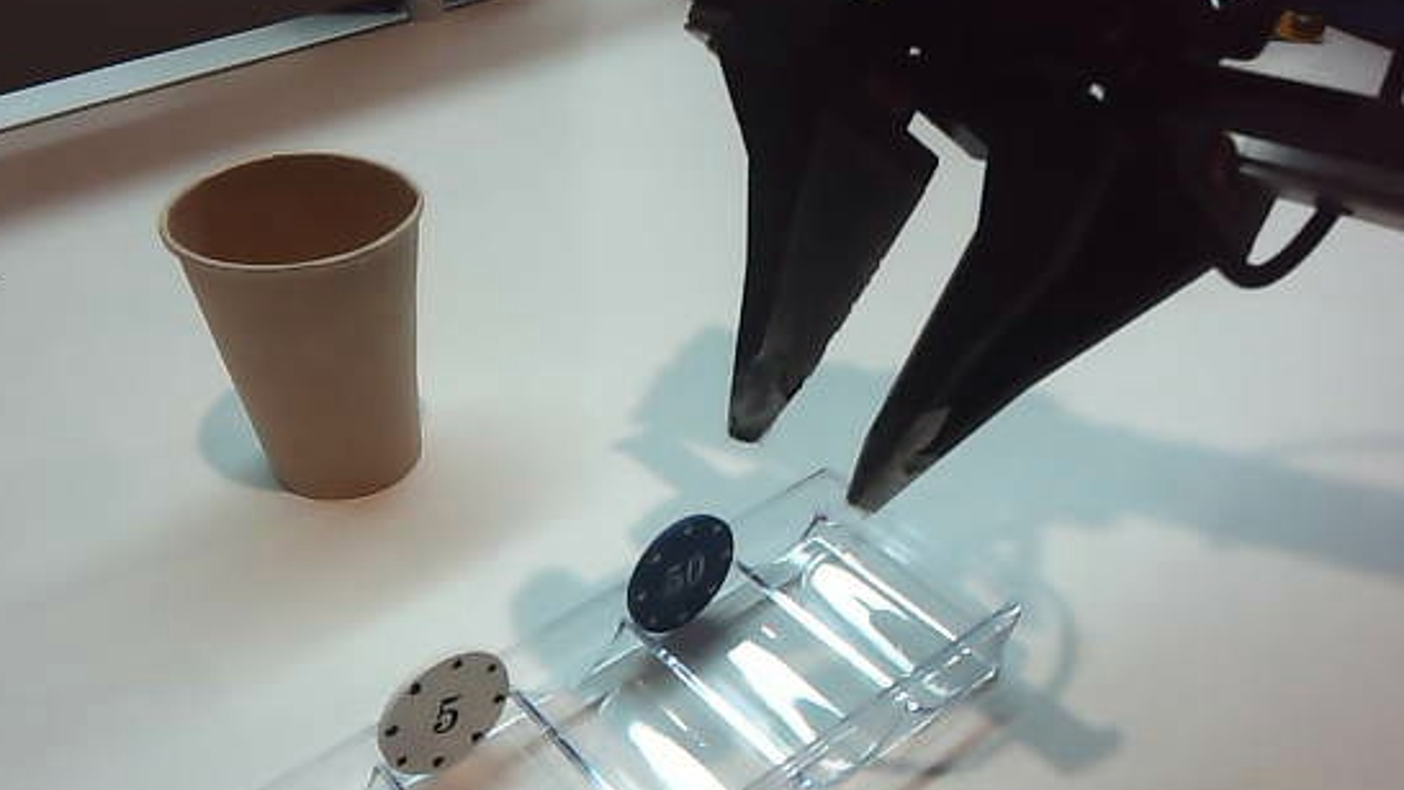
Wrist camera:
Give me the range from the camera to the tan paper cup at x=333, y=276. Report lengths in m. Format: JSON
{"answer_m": 0.328}
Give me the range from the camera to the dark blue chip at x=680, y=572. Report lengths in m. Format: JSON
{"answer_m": 0.329}
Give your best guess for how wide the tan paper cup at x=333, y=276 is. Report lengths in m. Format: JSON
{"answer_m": 0.061}
